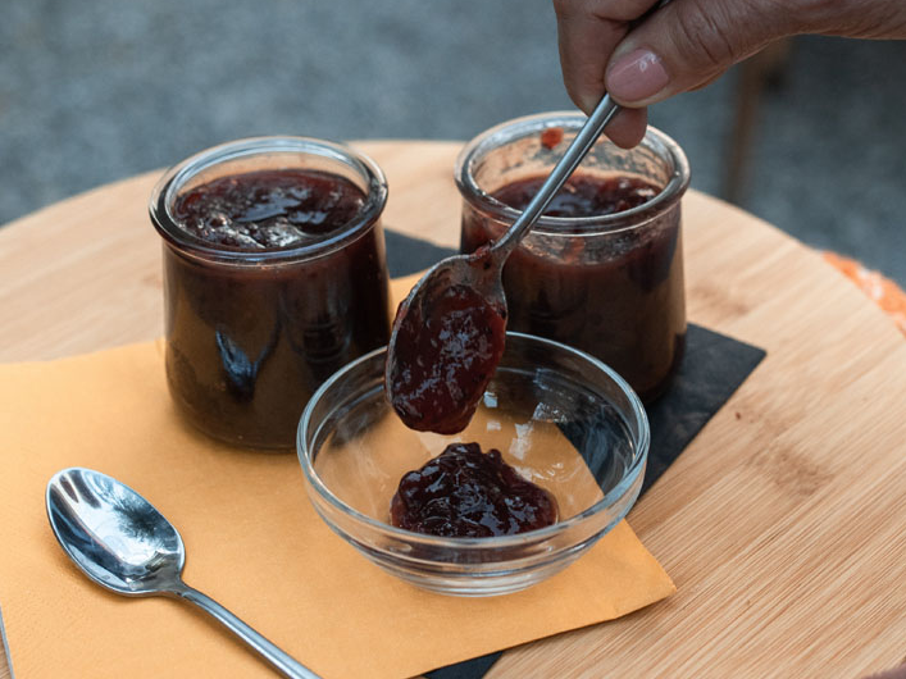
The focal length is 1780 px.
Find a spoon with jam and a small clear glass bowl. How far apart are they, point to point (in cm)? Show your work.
Spoon with jam: at (476, 300), depth: about 48.7 cm
Small clear glass bowl: at (513, 419), depth: about 52.2 cm
Gap in the image plane: about 3.5 cm
Depth gap = 52.2 - 48.7 = 3.5 cm
Distance = sqrt(gap in the image plane^2 + depth gap^2) = sqrt(3.5^2 + 3.5^2) = 4.9 cm
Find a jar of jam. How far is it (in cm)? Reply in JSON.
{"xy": [268, 279], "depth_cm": 47.9}
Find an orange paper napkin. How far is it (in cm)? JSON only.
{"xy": [228, 557], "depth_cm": 47.3}
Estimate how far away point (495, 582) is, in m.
0.454
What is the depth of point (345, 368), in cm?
50.3
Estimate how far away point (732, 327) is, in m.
0.561
